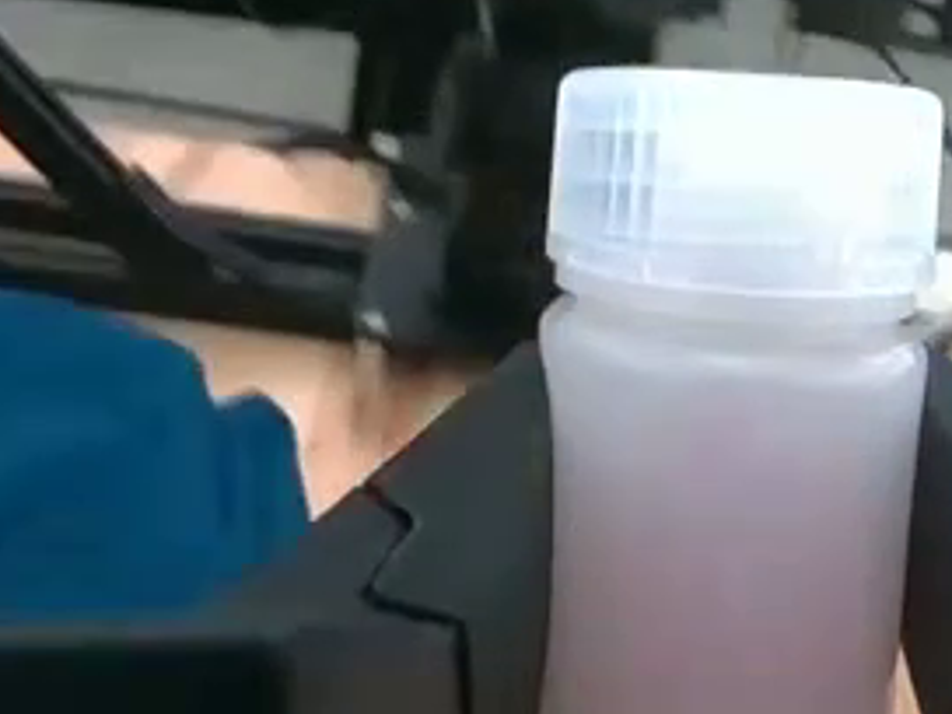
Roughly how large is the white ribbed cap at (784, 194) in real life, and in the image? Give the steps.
Physical span ≈ 3.1 cm
Edge pixels: (555, 176), (936, 206)
Span in the image = √((936 − 555)² + (206 − 176)²) = 382 px
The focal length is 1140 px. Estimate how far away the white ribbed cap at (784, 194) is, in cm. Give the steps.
Distance from the camera = focal length × physical span / span in the image = 1140 × 3.1 / 382 = 9.3 cm
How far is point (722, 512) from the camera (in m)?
0.086
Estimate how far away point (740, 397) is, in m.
0.085
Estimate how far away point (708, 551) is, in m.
0.087
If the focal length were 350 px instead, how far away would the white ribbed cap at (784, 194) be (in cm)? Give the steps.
Distance from the camera = focal length × physical span / span in the image = 350 × 3.1 / 382 = 2.8 cm
